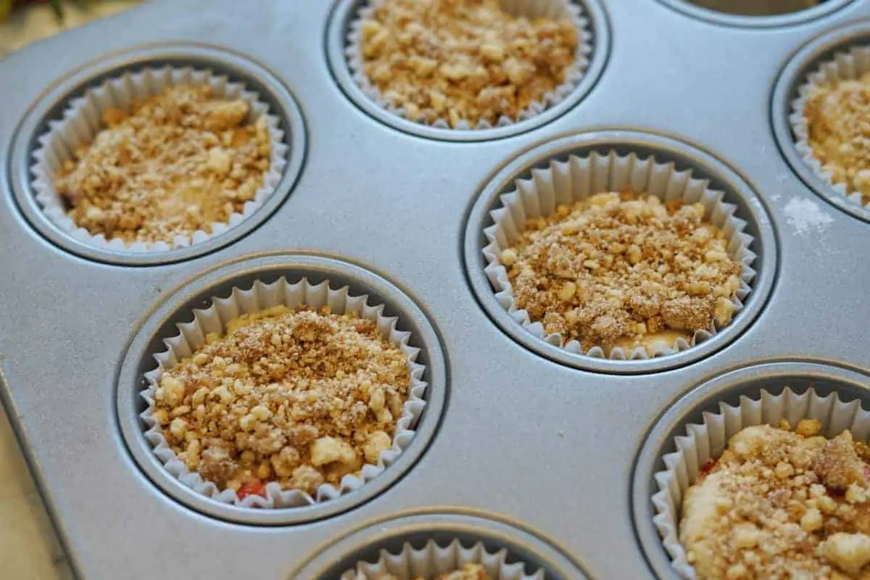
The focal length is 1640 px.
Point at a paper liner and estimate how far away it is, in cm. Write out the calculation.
Position in the image: (252, 306)
Opposite edges: (143, 397), (422, 366)
Span in the image = sqrt((422 - 143)^2 + (397 - 366)^2) = 281 px
Actual span ≈ 6.3 cm
Depth = focal length * actual span / span in the image = 1640 * 6.3 / 281 = 36.8 cm
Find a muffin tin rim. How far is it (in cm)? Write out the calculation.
Position in the image: (254, 273)
Opposite edges: (116, 401), (444, 357)
Span in the image = sqrt((444 - 116)^2 + (401 - 357)^2) = 331 px
Actual span ≈ 7.2 cm
Depth = focal length * actual span / span in the image = 1640 * 7.2 / 331 = 35.7 cm
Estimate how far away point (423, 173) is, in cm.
38.3
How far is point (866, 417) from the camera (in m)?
0.345
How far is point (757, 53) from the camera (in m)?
0.402
